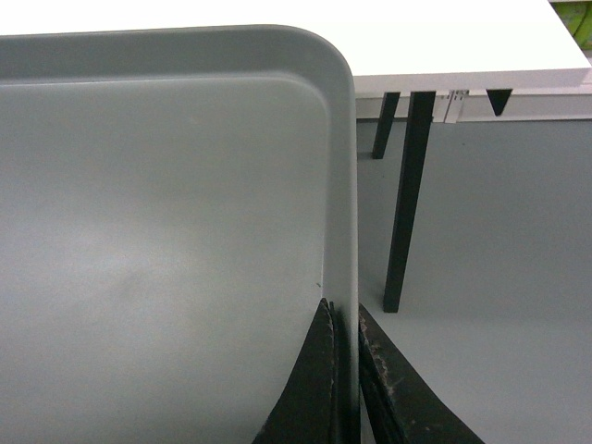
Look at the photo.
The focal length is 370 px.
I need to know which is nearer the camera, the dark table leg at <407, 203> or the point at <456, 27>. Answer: The point at <456, 27>
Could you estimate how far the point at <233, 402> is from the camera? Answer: 9.5 centimeters
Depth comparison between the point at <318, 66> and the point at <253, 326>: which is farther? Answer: The point at <318, 66>
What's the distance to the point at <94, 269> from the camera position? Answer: 11.3 centimeters
